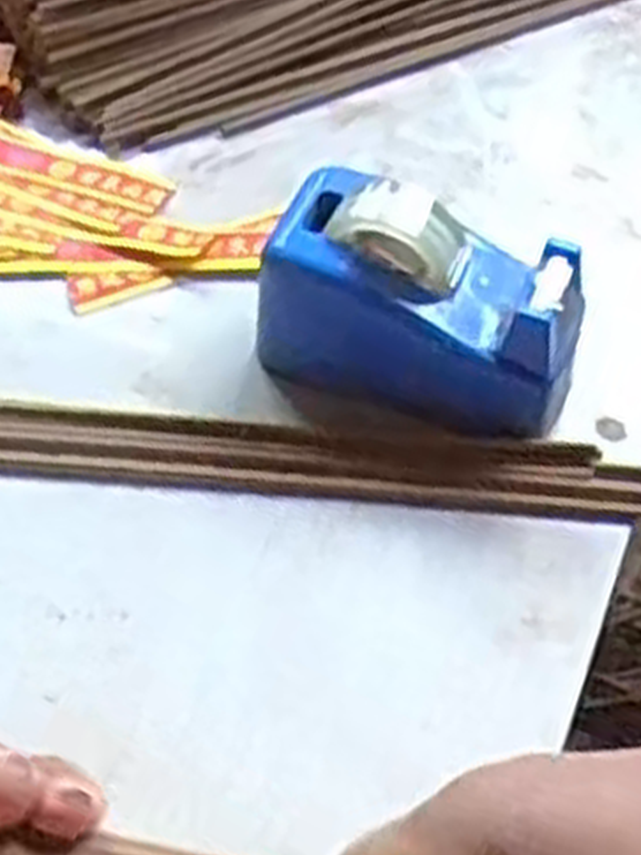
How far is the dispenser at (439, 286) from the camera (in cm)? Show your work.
Opposite edges: (260, 258), (577, 348)
Physical size ≈ 10.6 cm
Size in pixels = √((577 - 260)² + (348 - 258)²) = 330 px
Focal length ≈ 1410 px
Depth = focal length · physical size / size in pixels = 1410 · 10.6 / 330 = 45.3 cm
